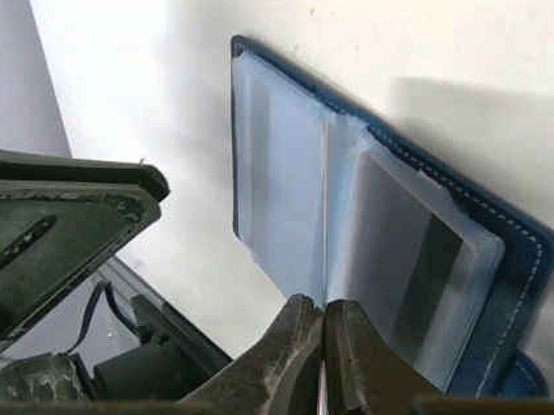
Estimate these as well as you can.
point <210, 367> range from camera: 41 cm
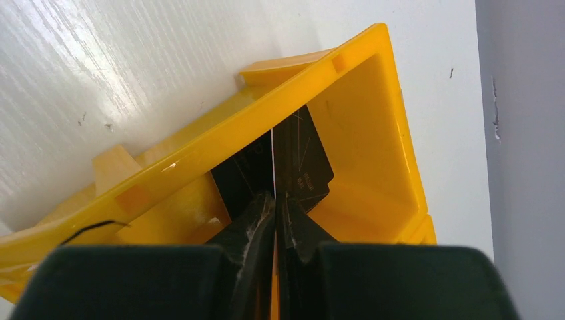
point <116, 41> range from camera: 14 cm
